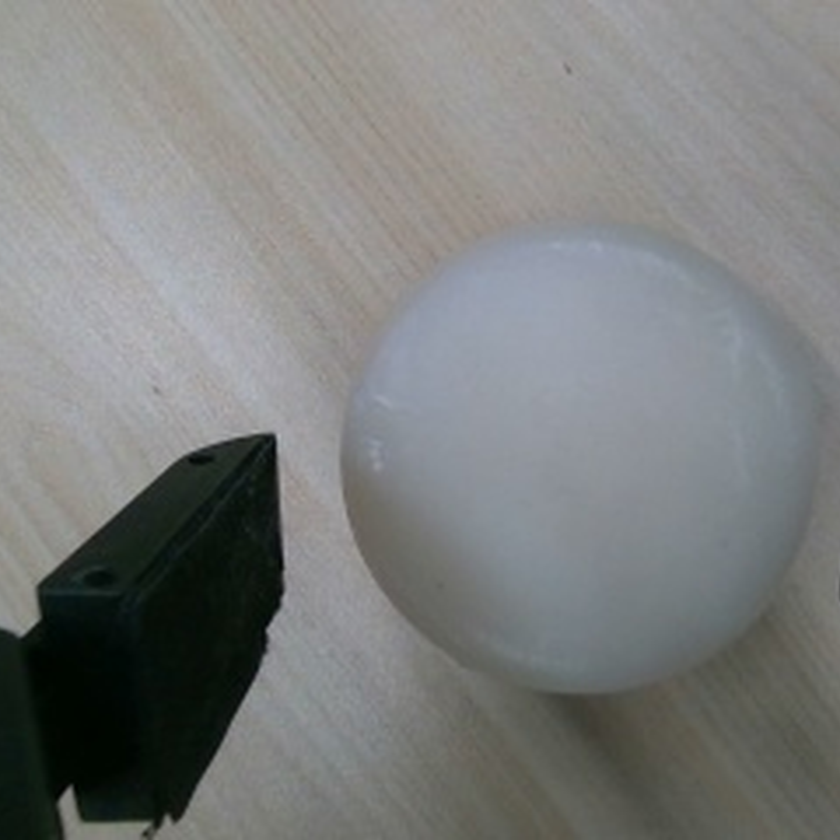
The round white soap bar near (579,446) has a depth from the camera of 0.096 m.
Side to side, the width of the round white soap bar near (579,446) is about 0.059 m.
